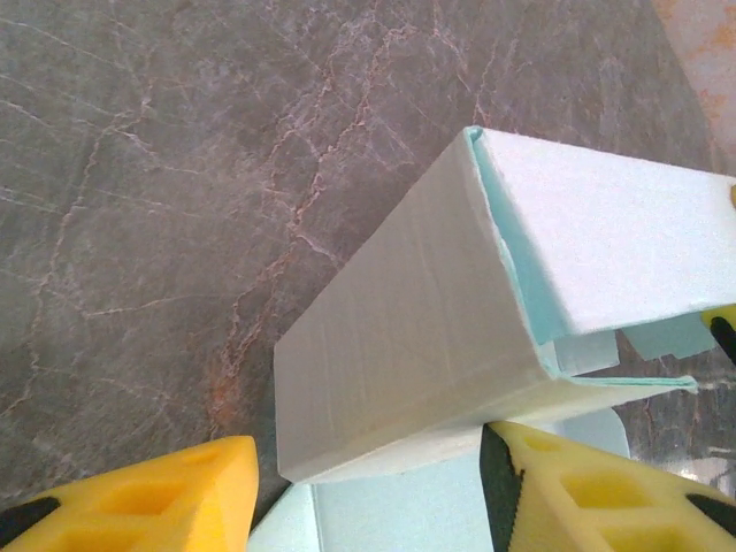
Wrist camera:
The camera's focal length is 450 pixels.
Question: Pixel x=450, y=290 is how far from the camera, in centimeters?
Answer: 8.0

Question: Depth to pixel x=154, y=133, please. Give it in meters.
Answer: 0.140

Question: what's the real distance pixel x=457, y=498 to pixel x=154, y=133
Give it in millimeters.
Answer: 171

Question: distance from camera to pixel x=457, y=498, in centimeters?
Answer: 17.7

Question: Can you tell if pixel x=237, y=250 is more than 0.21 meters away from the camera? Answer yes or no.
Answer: No

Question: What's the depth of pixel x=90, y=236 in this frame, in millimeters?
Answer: 125

